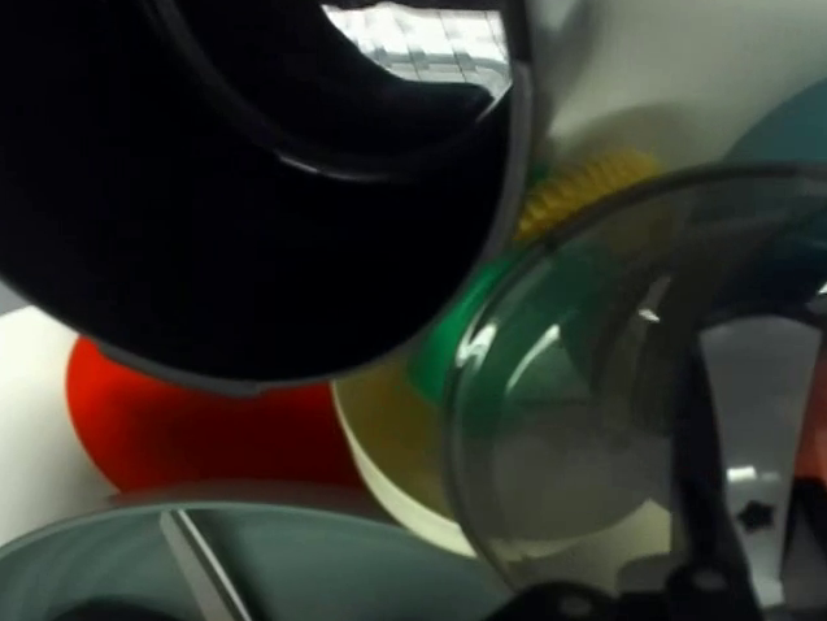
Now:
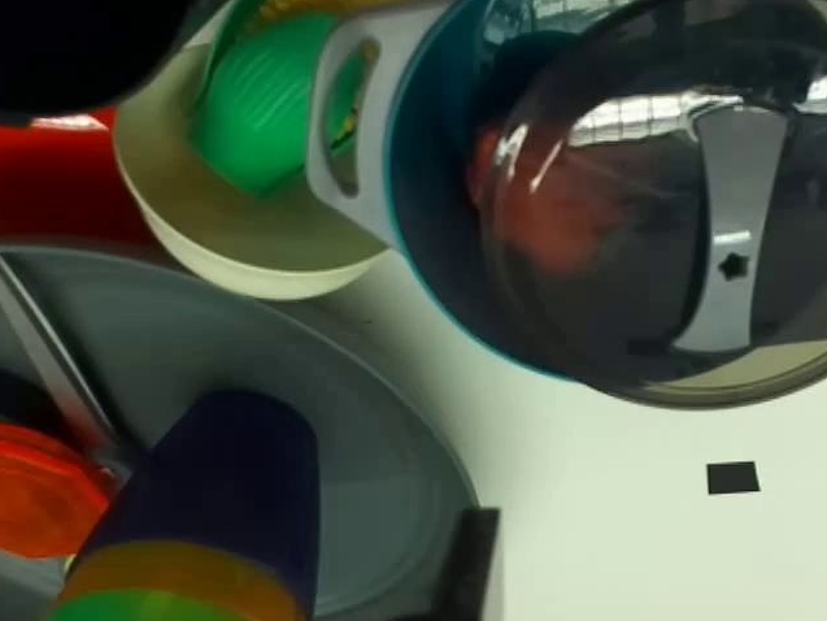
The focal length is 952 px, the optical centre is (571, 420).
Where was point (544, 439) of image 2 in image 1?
out of view
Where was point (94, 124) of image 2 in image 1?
hidden
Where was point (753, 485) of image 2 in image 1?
out of view
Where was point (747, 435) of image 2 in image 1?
out of view
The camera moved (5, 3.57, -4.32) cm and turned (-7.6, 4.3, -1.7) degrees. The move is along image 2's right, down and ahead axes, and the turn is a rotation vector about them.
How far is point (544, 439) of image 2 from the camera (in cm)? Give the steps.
Same point in image 1: out of view, so can't triangulate
Estimated depth ≈ 38.3 cm
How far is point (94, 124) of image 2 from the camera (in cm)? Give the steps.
Same point in image 1: hidden, so can't triangulate
Estimated depth ≈ 29.0 cm
